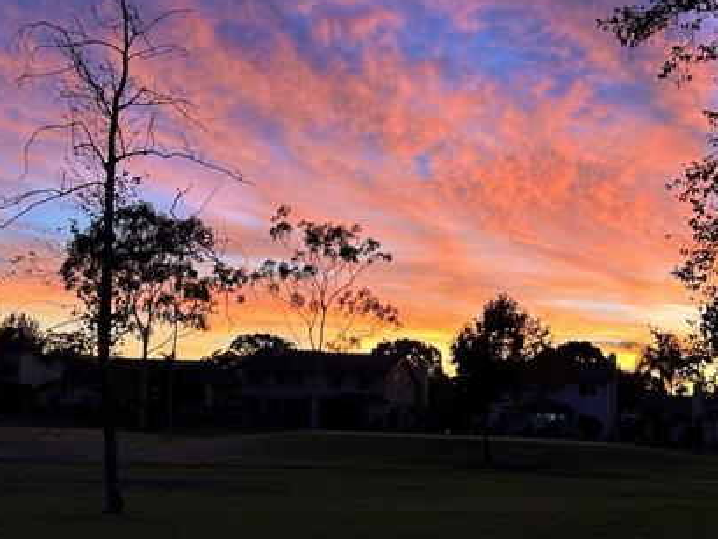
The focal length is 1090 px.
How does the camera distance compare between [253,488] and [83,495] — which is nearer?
[83,495]

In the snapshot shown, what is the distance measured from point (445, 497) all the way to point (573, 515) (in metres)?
9.03

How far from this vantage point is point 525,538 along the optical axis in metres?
19.4

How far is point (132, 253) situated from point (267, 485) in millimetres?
14514

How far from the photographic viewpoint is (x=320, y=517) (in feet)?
81.7

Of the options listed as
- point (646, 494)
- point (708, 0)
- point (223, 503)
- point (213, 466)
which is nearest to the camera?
point (708, 0)

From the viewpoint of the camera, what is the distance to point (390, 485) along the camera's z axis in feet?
132

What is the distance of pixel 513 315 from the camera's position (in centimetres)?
6925

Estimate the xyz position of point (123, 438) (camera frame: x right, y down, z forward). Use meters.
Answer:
(-16.71, 11.98, 79.88)

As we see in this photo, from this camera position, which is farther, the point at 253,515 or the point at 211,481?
the point at 211,481

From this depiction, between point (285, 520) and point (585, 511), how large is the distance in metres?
7.24

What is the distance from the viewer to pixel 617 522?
2245 cm

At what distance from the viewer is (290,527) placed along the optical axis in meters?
22.1

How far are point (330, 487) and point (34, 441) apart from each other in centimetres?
3647

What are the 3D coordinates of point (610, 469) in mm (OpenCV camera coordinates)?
(14390, 11472, 62125)

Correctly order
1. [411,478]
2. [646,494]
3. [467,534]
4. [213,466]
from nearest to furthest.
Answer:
[467,534], [646,494], [411,478], [213,466]

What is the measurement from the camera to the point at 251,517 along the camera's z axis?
81.5 ft

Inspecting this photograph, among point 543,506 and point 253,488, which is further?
point 253,488

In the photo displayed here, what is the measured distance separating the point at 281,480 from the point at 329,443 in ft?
102

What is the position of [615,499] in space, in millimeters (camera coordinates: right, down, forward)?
(7641, 6854, 32340)

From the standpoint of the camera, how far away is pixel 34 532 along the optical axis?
2046 centimetres

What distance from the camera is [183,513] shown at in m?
25.6

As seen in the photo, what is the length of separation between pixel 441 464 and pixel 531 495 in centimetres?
2999
